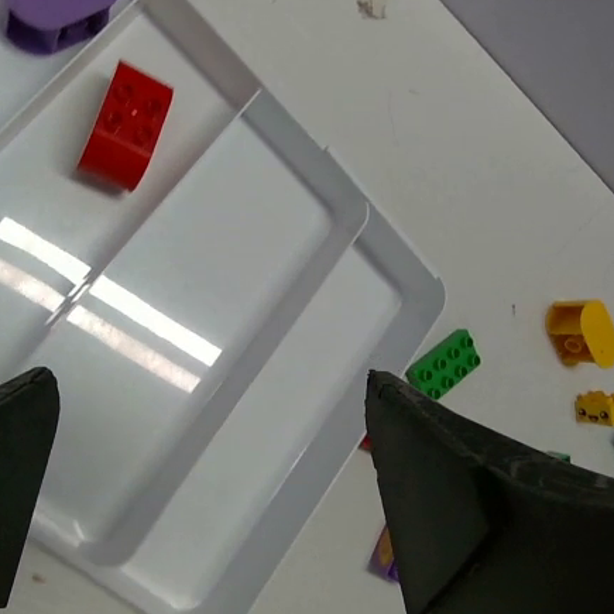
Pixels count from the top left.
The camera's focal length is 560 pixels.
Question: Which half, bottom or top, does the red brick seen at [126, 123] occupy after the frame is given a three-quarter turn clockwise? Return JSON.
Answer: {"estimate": "bottom"}

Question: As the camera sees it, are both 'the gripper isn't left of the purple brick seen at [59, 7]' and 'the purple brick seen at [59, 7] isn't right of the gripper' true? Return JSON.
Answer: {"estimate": "yes"}

